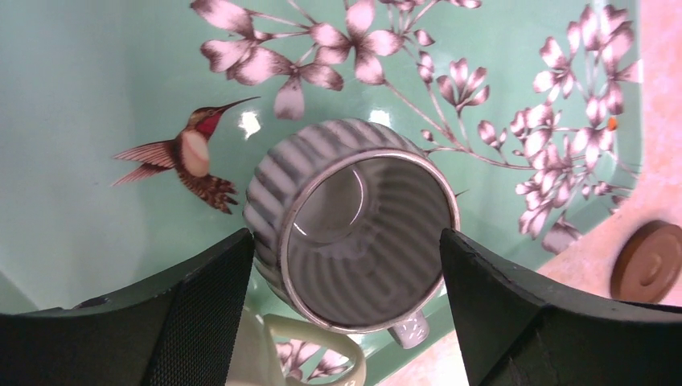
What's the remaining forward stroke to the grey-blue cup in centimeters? 4.2 centimetres
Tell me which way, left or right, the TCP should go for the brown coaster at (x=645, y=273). right
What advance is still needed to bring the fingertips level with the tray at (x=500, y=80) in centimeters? 13.9 centimetres
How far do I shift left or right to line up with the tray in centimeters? right 10.9 centimetres
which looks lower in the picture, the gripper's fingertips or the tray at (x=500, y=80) the gripper's fingertips
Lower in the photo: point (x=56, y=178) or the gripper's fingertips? the gripper's fingertips
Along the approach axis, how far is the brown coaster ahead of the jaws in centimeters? 9.9 centimetres
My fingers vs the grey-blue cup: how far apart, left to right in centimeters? right 0.3 centimetres
